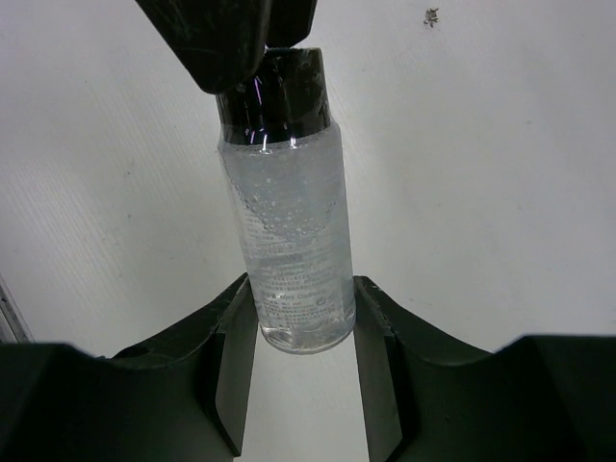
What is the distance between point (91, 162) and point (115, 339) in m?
0.144

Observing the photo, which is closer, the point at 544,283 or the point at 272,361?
the point at 272,361

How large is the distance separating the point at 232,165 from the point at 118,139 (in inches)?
10.06

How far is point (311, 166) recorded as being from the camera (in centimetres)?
9.9

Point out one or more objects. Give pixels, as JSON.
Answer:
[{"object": "small clear bottle", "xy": [289, 240]}]

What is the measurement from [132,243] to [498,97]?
1.179ft

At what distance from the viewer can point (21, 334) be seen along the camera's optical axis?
0.950 feet

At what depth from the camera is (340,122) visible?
33.8 cm

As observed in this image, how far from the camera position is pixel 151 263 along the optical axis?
1.005 feet

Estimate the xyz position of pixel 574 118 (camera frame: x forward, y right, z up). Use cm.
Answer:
(37.4, 26.9, 11.0)

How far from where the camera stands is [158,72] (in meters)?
0.318

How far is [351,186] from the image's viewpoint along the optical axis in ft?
1.101

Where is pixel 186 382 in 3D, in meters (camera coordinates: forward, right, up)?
(0.061, -0.019, -0.025)

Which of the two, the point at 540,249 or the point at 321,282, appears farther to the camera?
the point at 540,249

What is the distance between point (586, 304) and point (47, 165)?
49.6 centimetres

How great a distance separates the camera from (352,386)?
1.055ft

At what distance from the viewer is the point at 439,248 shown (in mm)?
343

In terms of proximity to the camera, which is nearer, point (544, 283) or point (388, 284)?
point (388, 284)
